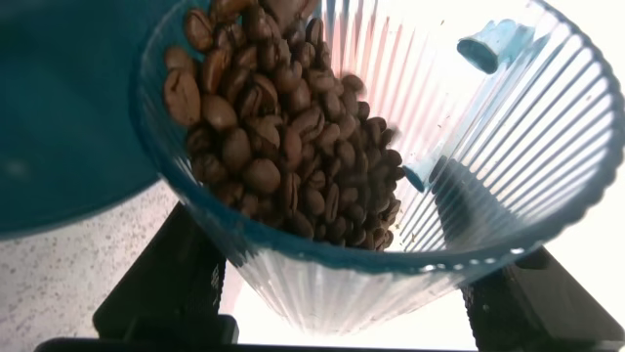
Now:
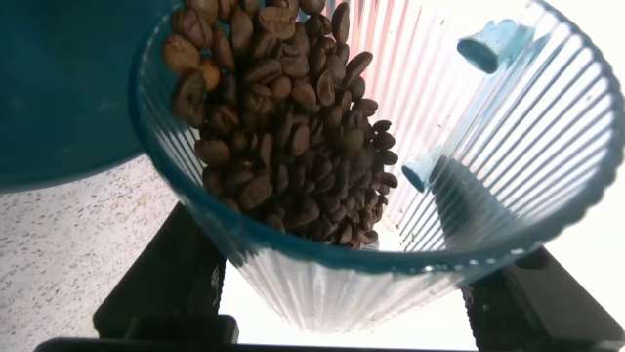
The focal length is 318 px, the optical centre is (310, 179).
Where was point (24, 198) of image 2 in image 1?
[41, 243]
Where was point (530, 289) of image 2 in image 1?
on the gripper
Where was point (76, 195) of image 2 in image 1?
[91, 237]
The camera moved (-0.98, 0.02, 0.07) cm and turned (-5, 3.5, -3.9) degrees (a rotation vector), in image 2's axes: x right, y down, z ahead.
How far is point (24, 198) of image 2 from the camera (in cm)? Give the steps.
In image 1: (41, 243)
Lens distortion: small
Without the rotation = (41, 243) rotated by (5, -3.5, 3.9) degrees = (6, 198)
Disparity in x = 6 - 24 = -18 px
Pixels from centre = 6 - 310 = -304 px
Depth = (focal length × move right - pixels from centre × move ahead) / disparity = (318 × (-0.98) - (-304) × 0.07) / (-18) = (-311.64 - (-21.28)) / (-18) = -290.36 / (-18) = 16.1 cm
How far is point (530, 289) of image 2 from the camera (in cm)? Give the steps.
In image 1: it moves with the camera, so can't triangulate
Depth by eye ≈ 7.5 cm
